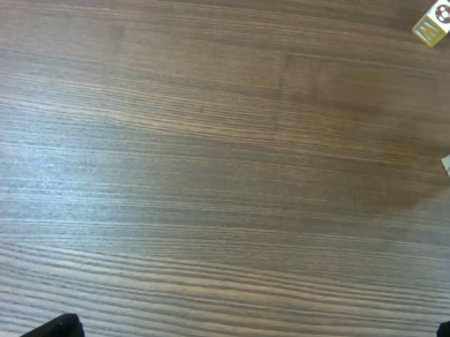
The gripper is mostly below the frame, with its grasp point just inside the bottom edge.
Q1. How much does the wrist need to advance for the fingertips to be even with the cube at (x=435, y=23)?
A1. 14.0 inches

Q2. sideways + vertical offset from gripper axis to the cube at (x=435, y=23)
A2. 6.8 inches right, 2.7 inches up

